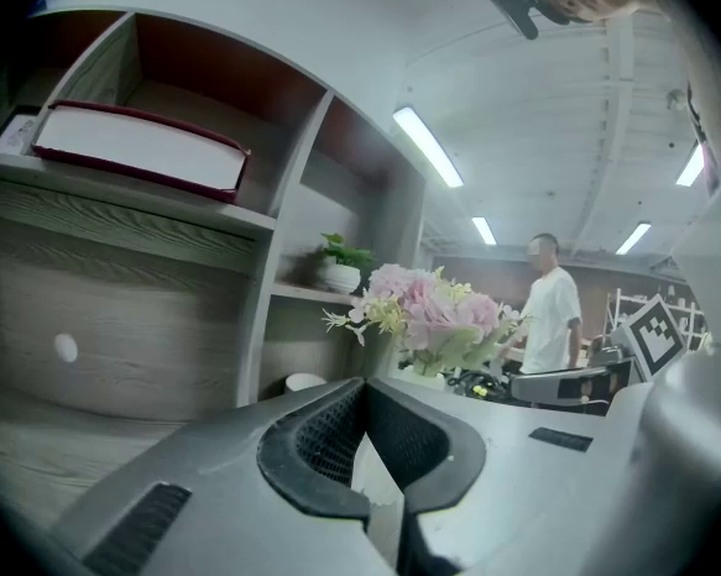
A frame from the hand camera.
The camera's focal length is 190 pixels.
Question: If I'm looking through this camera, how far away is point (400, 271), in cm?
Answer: 18.5

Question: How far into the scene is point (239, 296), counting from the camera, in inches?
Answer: 10.6

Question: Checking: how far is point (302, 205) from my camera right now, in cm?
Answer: 32.5

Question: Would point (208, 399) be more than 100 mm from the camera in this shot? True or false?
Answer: True

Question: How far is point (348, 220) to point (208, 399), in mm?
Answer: 447

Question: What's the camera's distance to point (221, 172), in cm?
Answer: 12.1

